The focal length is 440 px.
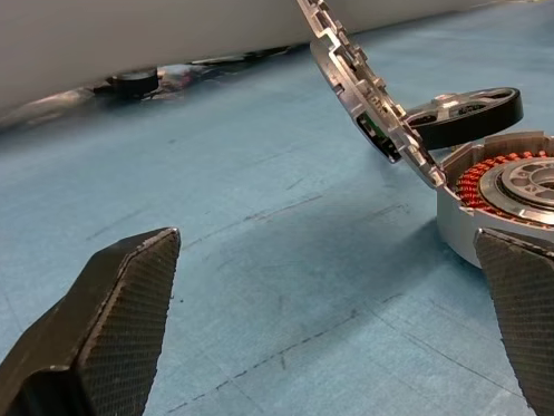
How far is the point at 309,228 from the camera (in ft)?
0.768

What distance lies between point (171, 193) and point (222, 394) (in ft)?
0.572

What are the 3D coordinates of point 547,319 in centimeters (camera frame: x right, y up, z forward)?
(4.9, -2.0, 7.5)

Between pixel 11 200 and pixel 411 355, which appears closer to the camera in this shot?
pixel 411 355

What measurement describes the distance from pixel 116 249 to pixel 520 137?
0.197 m

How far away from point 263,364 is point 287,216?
103mm

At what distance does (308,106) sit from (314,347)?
300 millimetres

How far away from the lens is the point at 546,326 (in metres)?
0.076

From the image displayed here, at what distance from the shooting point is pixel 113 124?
18.35 inches

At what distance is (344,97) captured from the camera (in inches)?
6.14

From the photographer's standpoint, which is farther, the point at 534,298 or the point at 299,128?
the point at 299,128

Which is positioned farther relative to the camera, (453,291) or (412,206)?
(412,206)

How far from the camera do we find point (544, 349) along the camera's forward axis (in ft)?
0.251

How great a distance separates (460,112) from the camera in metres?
0.229

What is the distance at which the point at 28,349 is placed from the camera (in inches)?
2.47

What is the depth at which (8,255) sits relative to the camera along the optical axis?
25.8cm

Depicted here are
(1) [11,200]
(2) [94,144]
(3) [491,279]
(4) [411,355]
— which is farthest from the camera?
(2) [94,144]

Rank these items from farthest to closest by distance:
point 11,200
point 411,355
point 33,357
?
1. point 11,200
2. point 411,355
3. point 33,357

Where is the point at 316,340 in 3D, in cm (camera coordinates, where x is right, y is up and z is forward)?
(1.5, -5.1, 16.6)

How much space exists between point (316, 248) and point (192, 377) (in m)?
0.088

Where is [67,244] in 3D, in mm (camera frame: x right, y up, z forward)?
(-124, -22, 260)

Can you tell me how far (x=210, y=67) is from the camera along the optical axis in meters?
0.647

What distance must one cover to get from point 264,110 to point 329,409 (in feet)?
1.101
